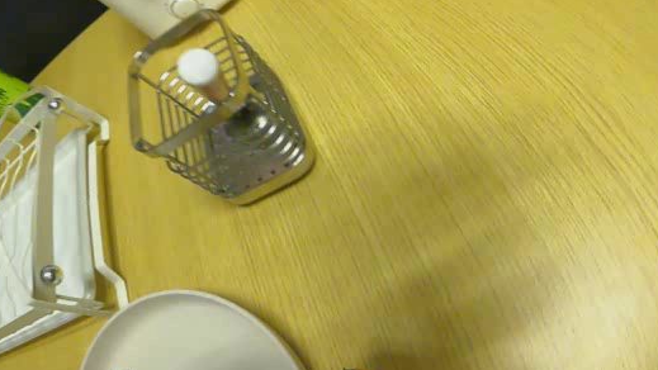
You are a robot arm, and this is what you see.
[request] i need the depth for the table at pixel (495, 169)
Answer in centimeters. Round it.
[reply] 21 centimetres
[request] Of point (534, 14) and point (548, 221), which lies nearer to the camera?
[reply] Point (548, 221)
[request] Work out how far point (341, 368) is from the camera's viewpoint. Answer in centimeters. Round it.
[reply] 20 centimetres
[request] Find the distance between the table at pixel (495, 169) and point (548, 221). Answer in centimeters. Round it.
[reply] 4 centimetres
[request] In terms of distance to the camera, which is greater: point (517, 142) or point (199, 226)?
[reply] Point (199, 226)
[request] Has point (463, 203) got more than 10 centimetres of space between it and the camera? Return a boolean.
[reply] True
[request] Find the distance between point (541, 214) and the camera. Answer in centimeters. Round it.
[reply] 19 centimetres
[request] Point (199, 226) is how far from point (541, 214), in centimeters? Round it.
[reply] 22 centimetres
